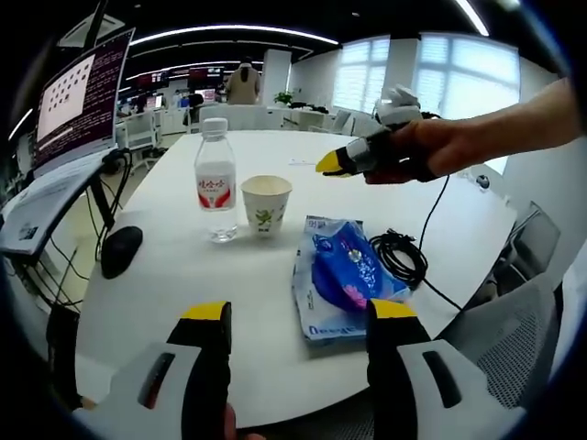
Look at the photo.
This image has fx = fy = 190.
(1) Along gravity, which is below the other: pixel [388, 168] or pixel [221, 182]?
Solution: pixel [221, 182]
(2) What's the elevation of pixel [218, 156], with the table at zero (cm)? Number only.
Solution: 13.0
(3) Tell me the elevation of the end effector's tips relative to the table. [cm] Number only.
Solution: 8.8
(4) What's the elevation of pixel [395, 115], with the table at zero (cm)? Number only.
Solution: 20.8
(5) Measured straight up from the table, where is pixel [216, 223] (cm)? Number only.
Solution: 3.8
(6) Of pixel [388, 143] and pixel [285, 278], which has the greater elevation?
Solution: pixel [388, 143]
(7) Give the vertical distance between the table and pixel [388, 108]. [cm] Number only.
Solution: 21.5
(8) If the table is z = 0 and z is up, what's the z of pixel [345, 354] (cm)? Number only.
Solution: 0.0
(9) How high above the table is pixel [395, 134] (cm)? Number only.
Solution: 18.3
